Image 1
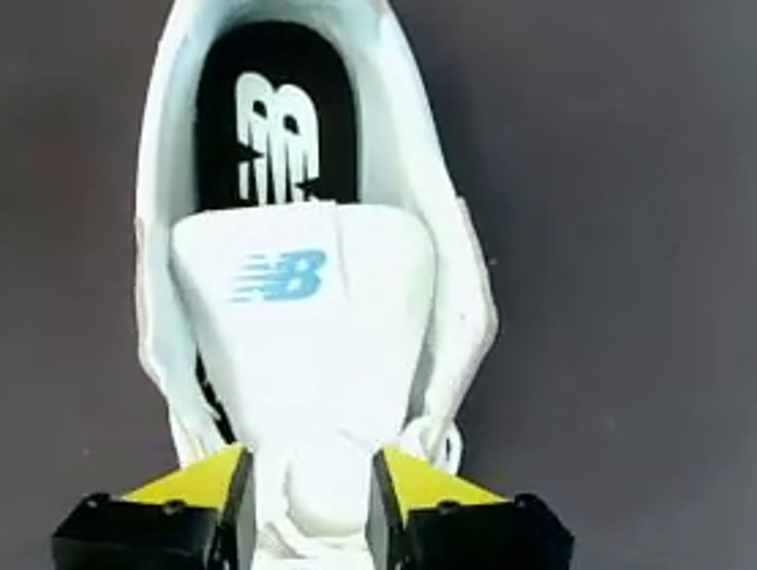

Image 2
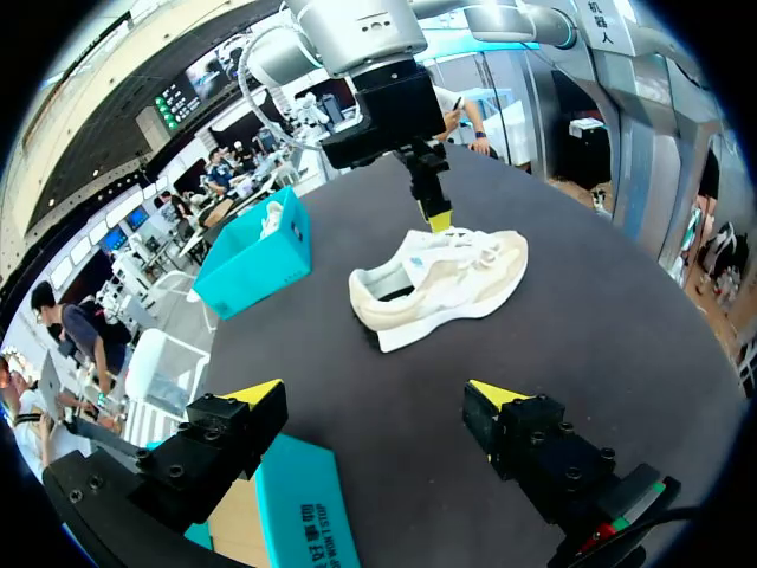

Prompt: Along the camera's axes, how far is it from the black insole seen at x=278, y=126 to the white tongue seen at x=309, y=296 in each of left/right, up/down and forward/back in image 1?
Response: Right 9 mm, down 49 mm, back 20 mm.

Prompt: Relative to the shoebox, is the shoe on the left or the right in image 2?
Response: Right.

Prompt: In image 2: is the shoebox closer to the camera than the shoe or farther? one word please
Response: Farther.

